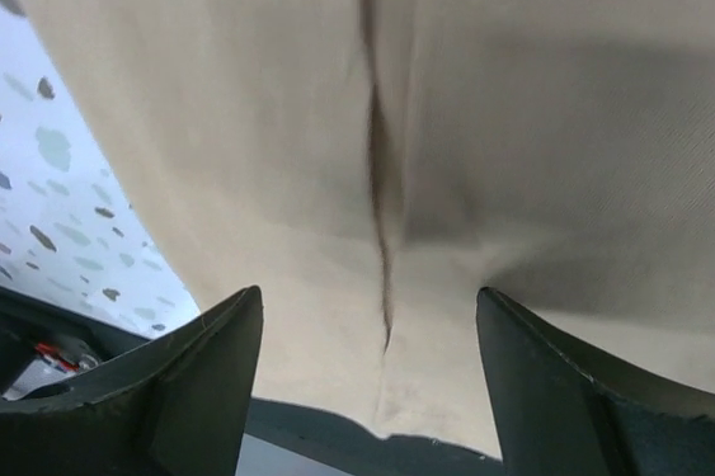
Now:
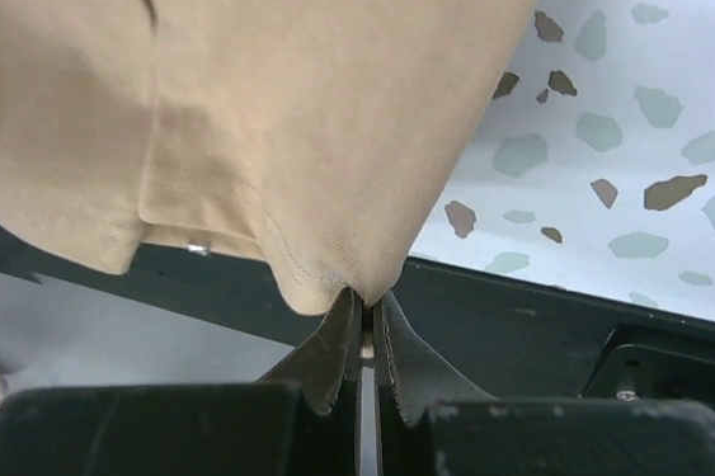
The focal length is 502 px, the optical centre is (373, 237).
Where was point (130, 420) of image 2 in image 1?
on the gripper
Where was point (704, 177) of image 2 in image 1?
out of view
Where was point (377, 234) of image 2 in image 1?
out of view
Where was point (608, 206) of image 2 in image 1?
out of view
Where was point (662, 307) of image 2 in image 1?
out of view
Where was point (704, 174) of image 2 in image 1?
out of view
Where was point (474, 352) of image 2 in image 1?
out of view
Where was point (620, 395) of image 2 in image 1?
on the gripper
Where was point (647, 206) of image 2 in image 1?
out of view
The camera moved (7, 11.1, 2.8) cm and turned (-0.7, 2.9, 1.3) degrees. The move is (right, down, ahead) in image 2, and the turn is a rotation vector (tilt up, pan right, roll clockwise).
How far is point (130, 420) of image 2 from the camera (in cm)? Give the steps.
Match in image 1: it moves with the camera, so can't triangulate
Estimated depth ≈ 3.2 cm
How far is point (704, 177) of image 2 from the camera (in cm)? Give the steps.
Match in image 1: out of view, so can't triangulate
Estimated depth ≈ 15.5 cm
